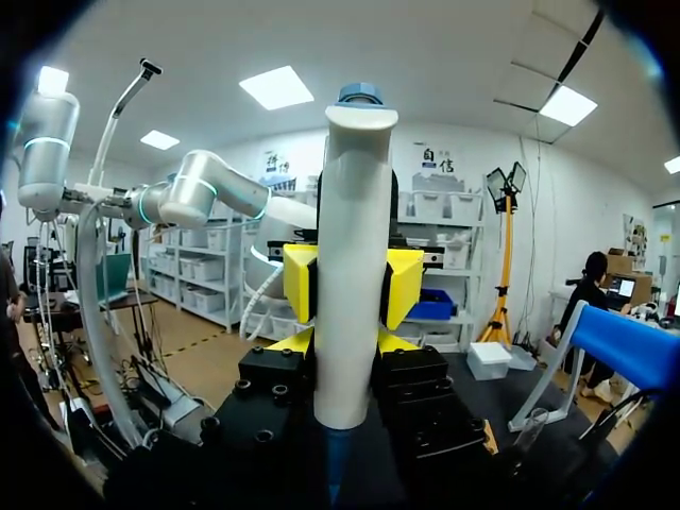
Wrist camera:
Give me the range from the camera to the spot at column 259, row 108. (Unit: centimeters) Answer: 215.1cm
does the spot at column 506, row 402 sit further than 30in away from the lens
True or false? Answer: False
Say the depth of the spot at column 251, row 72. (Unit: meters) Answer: 1.493m
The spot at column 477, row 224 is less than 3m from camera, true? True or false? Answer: True
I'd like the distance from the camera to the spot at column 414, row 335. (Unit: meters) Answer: 1.975m
